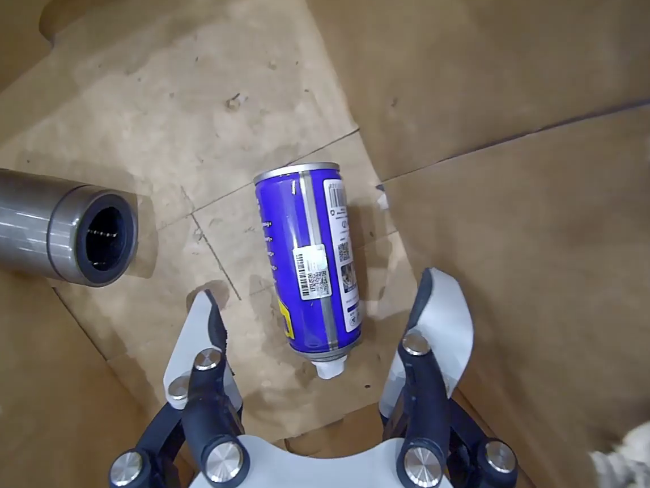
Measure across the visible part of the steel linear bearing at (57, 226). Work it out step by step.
Actual span ≈ 4.8 cm
Edge pixels: (48, 277), (67, 180)
Span in pixels = sqrt((67 - 48)^2 + (277 - 180)^2) = 99 px
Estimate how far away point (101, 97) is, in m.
0.145
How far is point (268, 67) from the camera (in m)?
0.140
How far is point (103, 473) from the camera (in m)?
0.157
